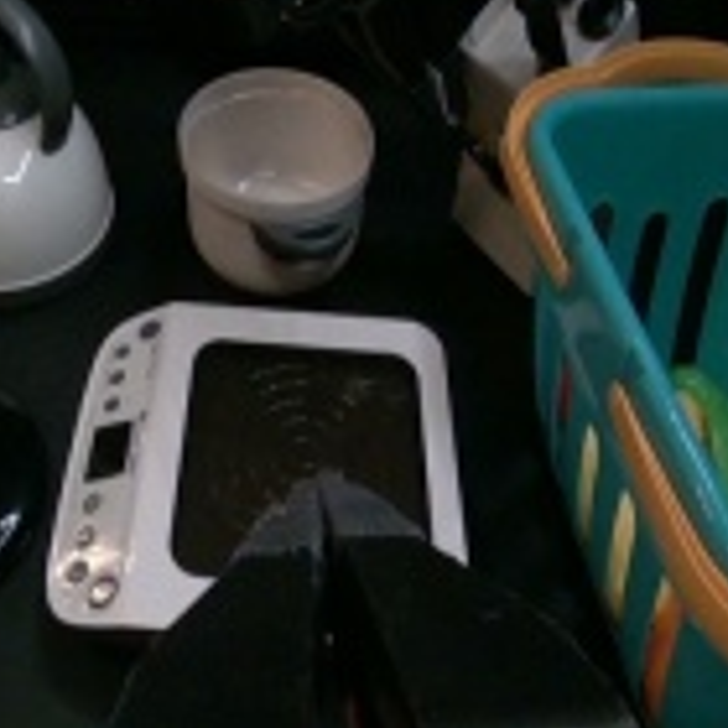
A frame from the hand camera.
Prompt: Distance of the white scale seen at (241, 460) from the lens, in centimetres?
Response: 37.8 centimetres

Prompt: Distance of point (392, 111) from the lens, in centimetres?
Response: 65.3 centimetres

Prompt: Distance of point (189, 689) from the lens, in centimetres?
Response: 7.9 centimetres

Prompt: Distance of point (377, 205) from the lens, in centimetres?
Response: 57.1 centimetres

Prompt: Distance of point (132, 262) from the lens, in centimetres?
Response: 50.5 centimetres

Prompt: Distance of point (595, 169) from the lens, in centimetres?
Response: 40.8 centimetres

